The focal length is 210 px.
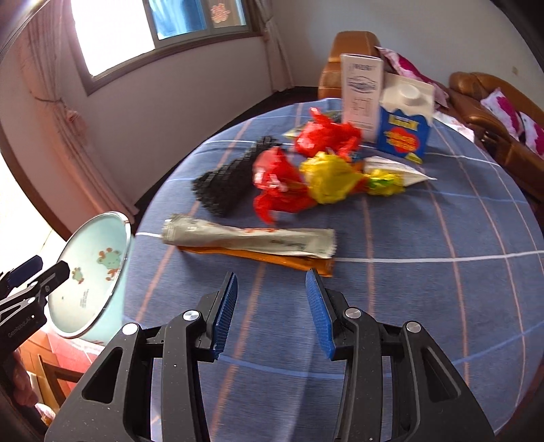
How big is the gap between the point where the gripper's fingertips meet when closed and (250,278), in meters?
0.042

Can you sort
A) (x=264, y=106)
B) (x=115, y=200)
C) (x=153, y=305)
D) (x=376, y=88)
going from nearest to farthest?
(x=153, y=305) < (x=376, y=88) < (x=115, y=200) < (x=264, y=106)

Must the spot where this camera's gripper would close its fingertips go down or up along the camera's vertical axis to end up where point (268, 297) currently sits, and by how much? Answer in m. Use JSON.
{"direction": "down", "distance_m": 0.021}

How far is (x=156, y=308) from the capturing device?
0.489 feet

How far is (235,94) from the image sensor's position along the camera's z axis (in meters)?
1.647

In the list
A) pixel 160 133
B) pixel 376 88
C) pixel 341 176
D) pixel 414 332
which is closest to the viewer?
pixel 414 332

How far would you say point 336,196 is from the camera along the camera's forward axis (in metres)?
0.181

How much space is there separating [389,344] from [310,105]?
42.4 cm

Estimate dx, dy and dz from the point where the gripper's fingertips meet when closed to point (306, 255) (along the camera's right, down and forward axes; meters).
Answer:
(0.028, -0.011, 0.032)

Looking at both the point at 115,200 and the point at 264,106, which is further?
the point at 264,106

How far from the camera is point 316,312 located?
0.305ft

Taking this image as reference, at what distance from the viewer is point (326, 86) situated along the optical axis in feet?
2.848

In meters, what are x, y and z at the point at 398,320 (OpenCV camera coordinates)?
(0.096, 0.072, 0.122)

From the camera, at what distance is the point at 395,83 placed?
0.637 feet

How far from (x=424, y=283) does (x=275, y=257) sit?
5.11 inches

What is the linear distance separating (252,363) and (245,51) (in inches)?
88.77

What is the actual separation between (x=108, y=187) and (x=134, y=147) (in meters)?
0.334

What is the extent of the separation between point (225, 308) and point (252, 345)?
6.1 centimetres

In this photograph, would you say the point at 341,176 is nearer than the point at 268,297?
No

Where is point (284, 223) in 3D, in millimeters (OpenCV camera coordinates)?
(15, 0, 201)

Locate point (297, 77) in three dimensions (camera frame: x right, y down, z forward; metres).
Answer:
(0.348, -1.771, 2.100)

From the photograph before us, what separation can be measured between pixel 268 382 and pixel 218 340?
71mm

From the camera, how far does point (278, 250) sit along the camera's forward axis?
0.557ft

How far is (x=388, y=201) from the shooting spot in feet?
0.647

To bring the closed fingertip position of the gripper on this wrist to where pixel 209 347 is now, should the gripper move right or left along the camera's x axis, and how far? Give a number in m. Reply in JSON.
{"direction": "left", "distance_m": 0.023}

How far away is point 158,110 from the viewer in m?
1.080
